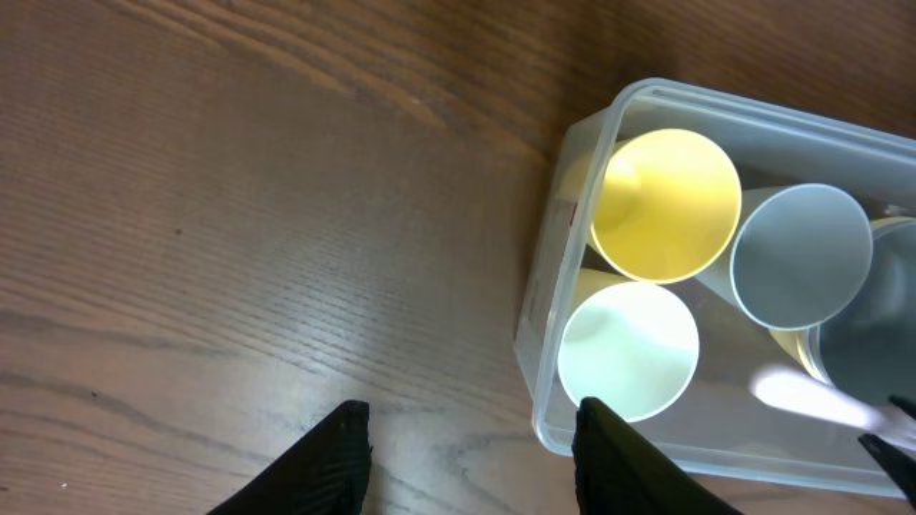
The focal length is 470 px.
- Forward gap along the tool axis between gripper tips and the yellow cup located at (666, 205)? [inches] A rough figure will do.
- ~8 inches
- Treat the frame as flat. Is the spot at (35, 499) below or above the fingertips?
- Below
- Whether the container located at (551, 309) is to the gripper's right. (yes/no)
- Yes
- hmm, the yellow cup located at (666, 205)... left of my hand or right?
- Right
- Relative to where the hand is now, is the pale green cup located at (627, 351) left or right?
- Right
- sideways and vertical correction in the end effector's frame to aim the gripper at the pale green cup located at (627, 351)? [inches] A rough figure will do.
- 4 inches to the right and 3 inches down
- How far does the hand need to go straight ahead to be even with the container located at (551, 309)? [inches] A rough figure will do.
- ~5 inches
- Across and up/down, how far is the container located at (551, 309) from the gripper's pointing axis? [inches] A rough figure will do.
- 2 inches to the right and 2 inches down
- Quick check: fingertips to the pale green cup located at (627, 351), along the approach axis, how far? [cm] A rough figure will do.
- ~13 centimetres
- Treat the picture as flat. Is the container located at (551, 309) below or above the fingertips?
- Above
